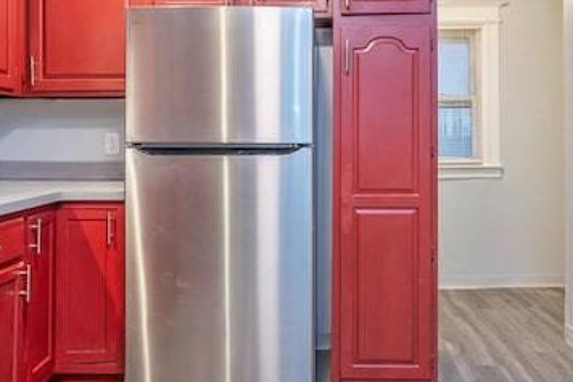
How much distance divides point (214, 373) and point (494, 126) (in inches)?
120

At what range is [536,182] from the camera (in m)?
4.45

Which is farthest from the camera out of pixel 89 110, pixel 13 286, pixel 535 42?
pixel 535 42

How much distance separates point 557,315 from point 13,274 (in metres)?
3.15

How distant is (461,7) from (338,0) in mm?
2272

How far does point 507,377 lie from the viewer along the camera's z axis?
2.72m

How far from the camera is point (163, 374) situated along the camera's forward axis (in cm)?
235

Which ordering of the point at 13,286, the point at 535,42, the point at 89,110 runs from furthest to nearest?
the point at 535,42, the point at 89,110, the point at 13,286

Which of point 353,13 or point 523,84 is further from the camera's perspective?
point 523,84

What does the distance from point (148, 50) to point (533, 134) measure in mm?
3259

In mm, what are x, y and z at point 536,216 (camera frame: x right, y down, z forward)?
(1937, 199, 4460)

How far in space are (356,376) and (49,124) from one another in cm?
197

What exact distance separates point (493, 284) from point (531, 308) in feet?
1.95

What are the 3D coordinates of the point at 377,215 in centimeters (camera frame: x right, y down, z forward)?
(39, 10, 252)

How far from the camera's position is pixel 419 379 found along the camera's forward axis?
2.52m

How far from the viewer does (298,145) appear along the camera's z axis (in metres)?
2.29

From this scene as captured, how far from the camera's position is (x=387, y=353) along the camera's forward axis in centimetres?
253

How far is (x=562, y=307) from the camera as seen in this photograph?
12.8ft

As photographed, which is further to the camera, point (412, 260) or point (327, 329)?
point (327, 329)

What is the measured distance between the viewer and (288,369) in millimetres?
2321

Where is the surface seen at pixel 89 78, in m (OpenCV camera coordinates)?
(-0.91, -0.53, 2.82)

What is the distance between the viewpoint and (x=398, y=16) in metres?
2.49
